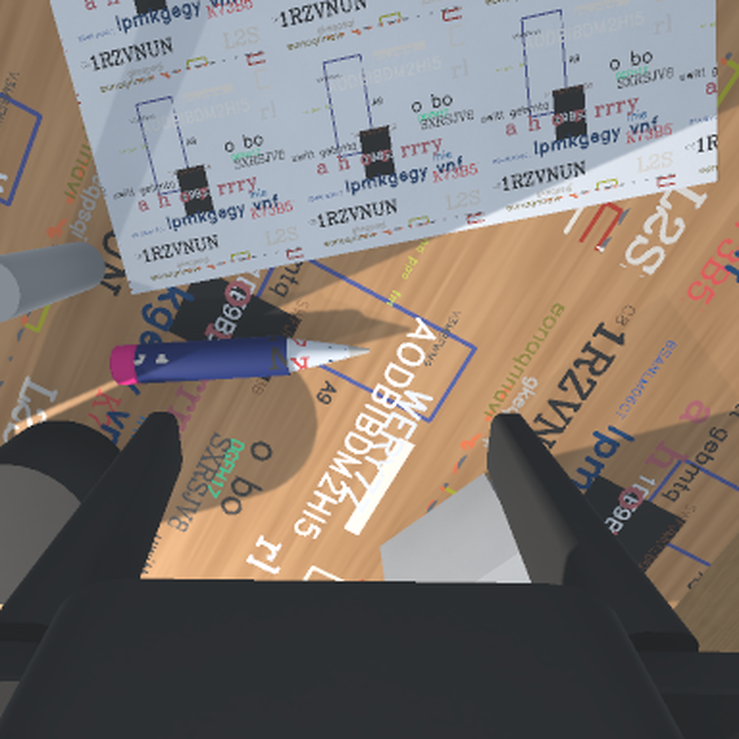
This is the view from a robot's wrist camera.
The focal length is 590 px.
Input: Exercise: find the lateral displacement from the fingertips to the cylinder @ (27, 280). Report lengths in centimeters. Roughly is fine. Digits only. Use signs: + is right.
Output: -8
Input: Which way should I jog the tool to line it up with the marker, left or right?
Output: left
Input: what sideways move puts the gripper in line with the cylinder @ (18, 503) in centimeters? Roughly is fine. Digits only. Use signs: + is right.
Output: -11
